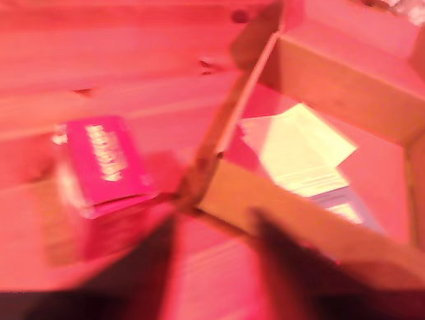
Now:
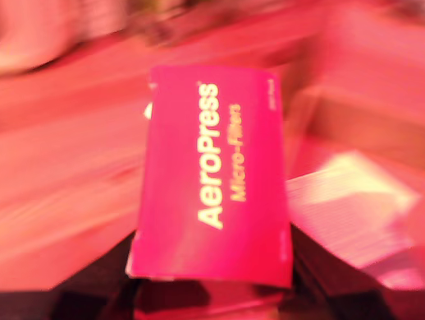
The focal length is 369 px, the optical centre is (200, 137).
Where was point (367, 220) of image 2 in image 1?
[310, 159]
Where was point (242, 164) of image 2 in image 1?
moved
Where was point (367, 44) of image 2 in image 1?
[322, 16]
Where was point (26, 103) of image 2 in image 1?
out of view
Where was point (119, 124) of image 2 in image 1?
[76, 49]
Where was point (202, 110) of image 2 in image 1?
moved
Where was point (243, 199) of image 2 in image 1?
moved
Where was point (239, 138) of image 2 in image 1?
moved
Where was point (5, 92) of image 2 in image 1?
out of view
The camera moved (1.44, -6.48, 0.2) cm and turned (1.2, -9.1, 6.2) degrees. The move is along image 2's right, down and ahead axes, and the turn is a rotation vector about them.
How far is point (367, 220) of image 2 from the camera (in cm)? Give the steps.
Match in image 1: (310, 159)
Lens distortion: small
With the camera's turn undone = (310, 159) rotated by (-1.2, 9.1, -6.2) degrees = (380, 152)
Parallax in y = 152 - 220 = -68 px
Pixels from centre = 152 - 137 = 15 px
Depth = (focal length · move down - pixels from centre · move ahead) / parallax = (369 · (-6.48) - 15 · 0.2) / (-68) = (-2391.12 - 3) / (-68) = -2394.12 / (-68) = 35.2 cm
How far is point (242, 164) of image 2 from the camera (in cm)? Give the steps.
Match in image 1: it moved, so can't triangulate
Estimated depth ≈ 8.9 cm
